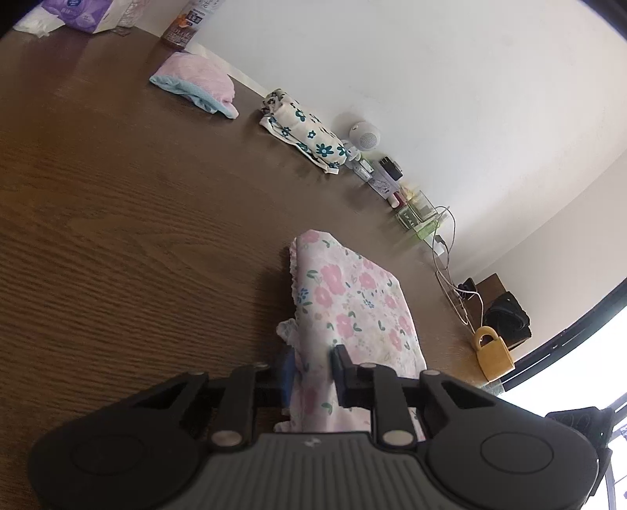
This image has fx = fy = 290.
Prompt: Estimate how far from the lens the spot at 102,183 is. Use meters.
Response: 0.141 m

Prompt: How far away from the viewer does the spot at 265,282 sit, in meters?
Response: 0.212 m

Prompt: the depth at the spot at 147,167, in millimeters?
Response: 180 mm

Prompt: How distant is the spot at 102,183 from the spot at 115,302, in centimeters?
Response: 8.6 cm

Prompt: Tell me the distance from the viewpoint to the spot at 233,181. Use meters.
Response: 0.261 m

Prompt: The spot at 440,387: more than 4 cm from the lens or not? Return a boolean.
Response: True

